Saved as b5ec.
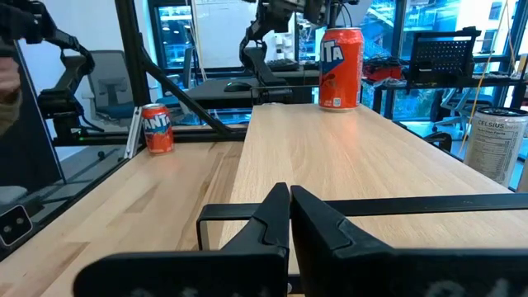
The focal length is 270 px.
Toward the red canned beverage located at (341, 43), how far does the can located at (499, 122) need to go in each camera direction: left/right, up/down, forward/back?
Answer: 0.193 m left, 0.117 m up, 0.042 m forward
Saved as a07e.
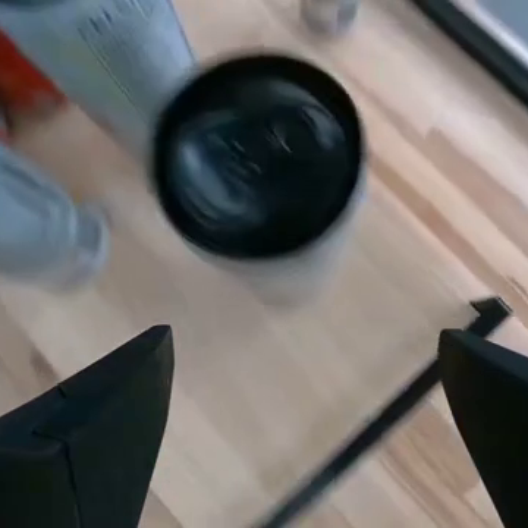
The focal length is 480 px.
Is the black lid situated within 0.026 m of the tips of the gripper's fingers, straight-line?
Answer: no
